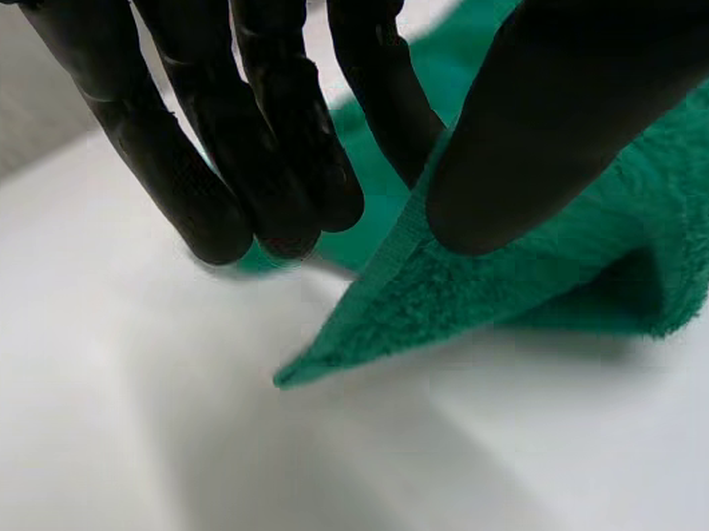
Operator: What's nearer the camera in this picture, the point at x=297, y=290 or the point at x=83, y=174?
Robot: The point at x=297, y=290
Operator: What is the direct line distance between the point at x=599, y=500 and the point at x=103, y=211? In centimeters, please.
Robot: 38 cm
Operator: Looking at this photo, what's the depth of the point at x=599, y=500? In centimeters, please.
Robot: 18 cm
Operator: Which is further into the scene, the point at x=103, y=211 or the point at x=554, y=452?
Robot: The point at x=103, y=211
Operator: What's the camera's distance to the point at x=591, y=360? In centimeters, please.
Robot: 21 cm
Operator: If I'm looking through this camera, how far away is the point at x=454, y=434? In centimeters, please.
Robot: 20 cm
